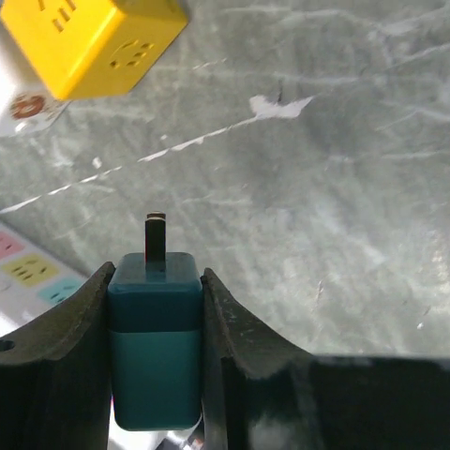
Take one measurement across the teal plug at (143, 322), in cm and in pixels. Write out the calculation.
Real span ~ 2.6 cm
Opposite edges: (109, 322), (202, 322)
Apparent span = 202 - 109 = 93 px
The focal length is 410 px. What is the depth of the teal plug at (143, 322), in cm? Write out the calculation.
Distance = focal length * real span / apparent span = 410 * 2.6 / 93 = 11.5 cm
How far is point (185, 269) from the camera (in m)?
0.124
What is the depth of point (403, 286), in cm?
20.0
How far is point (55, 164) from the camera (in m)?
0.307
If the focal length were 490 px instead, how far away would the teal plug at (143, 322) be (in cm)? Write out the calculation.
Distance = focal length * real span / apparent span = 490 * 2.6 / 93 = 13.7 cm
